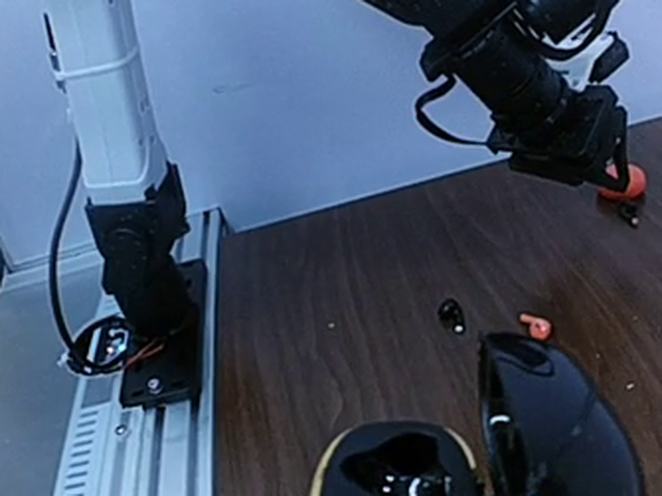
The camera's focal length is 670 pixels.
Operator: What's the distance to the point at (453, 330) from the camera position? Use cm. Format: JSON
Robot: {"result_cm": 51.4}
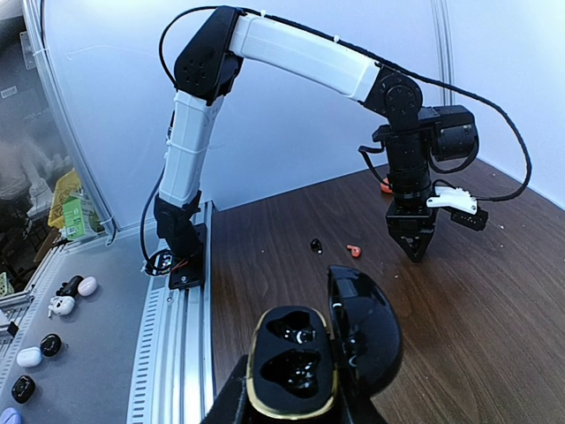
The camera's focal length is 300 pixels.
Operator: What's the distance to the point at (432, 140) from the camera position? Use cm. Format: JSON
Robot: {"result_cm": 34.8}
